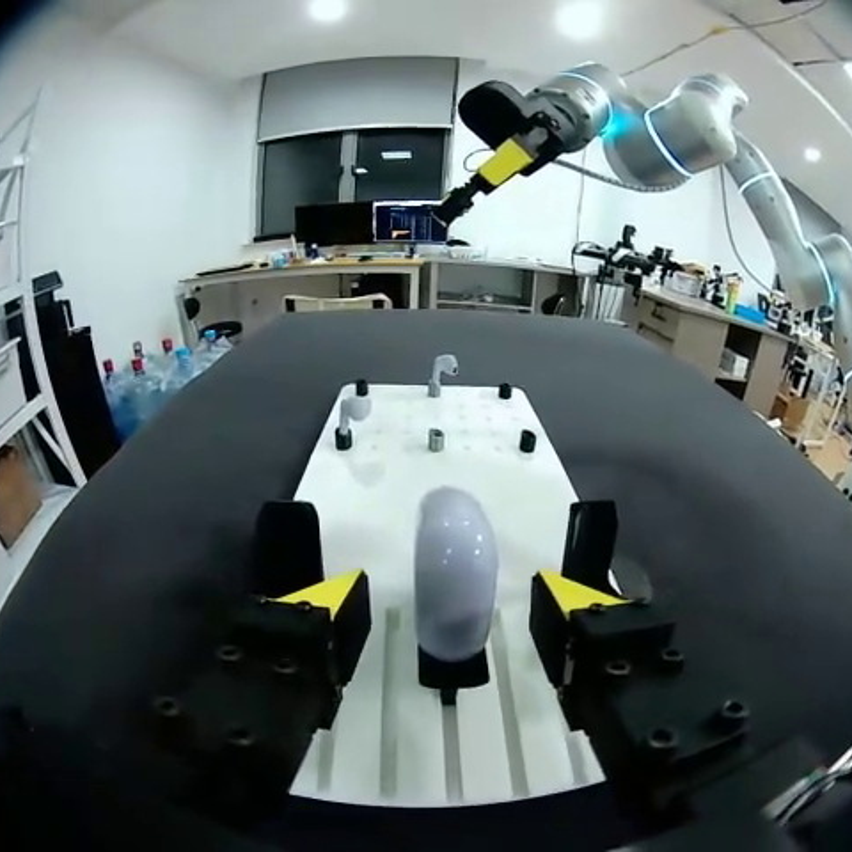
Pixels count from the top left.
Query: width of the white earbud case, in m?
Result: about 0.02 metres
Query: Is it the white board or the white earbud case that's farther from the camera?
Result: the white board
